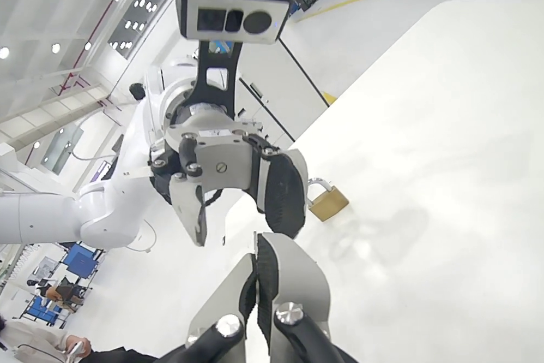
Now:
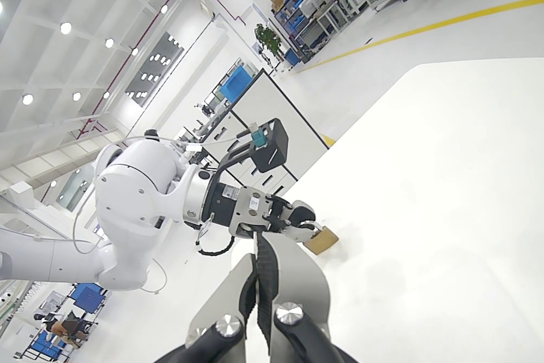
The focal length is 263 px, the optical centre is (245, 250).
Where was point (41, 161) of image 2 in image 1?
[22, 121]
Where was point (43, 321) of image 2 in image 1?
[37, 286]
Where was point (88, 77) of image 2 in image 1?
[68, 26]
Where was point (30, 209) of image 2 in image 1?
[14, 173]
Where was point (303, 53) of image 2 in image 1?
[302, 0]
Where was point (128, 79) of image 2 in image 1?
[111, 28]
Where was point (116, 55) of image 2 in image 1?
[97, 1]
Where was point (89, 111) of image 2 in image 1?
[70, 64]
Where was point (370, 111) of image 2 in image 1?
[386, 55]
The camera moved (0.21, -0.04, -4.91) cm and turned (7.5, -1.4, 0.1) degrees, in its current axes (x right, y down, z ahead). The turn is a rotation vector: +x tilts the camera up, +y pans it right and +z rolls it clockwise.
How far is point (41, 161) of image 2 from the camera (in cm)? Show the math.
Same point in image 1: (22, 121)
Lens distortion: too large to triangulate
Estimated depth ≈ 539.9 cm
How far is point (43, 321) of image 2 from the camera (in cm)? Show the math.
Same point in image 1: (37, 286)
Lens distortion: too large to triangulate
Estimated depth ≈ 501.4 cm
